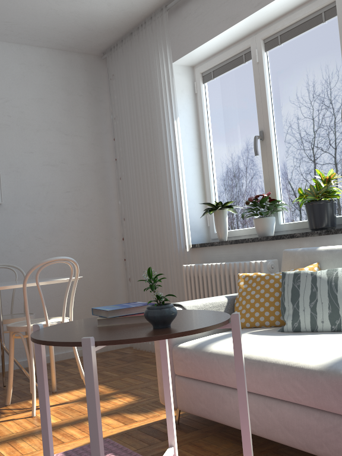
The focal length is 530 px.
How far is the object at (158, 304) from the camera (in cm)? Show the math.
Edge pixels: (151, 266), (161, 328)
Actual span ~ 17.9 cm
Apparent span = sqrt((161 - 151)**2 + (328 - 266)**2) = 63 px
Distance from the camera = focal length * actual span / apparent span = 530 * 17.9 / 63 = 150.6 cm
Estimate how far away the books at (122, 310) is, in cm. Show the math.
Edge pixels: (92, 313), (146, 307)
Actual span ~ 17.9 cm
Apparent span = sqrt((146 - 92)**2 + (313 - 307)**2) = 54 px
Distance from the camera = focal length * actual span / apparent span = 530 * 17.9 / 54 = 175.7 cm
